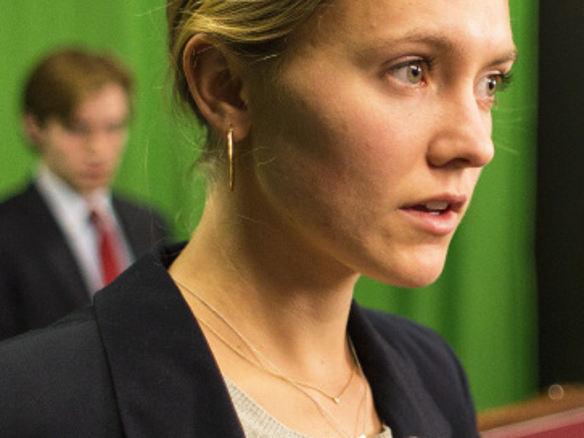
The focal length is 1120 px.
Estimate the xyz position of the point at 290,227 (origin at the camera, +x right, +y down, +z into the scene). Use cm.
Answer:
(0, 1, 100)

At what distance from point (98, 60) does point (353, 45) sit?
6.09 feet

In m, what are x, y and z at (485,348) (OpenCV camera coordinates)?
(0.74, 0.49, 4.23)

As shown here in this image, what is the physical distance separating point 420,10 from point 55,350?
0.41 metres

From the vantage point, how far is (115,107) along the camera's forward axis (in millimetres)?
2713

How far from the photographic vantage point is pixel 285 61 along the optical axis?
96cm

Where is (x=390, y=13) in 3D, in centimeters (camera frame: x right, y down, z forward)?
(8, -17, 94)

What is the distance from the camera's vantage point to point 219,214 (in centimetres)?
105

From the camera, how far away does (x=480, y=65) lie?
0.96 meters

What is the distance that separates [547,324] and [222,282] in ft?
11.8

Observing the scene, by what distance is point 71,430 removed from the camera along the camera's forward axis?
2.93 feet

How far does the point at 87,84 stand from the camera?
2678 mm

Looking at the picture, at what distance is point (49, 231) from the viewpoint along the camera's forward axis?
2.65 meters

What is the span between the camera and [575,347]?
4392mm

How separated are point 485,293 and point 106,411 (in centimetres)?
344

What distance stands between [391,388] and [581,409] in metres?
1.03

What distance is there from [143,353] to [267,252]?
0.15 metres

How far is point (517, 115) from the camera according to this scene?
4058 millimetres
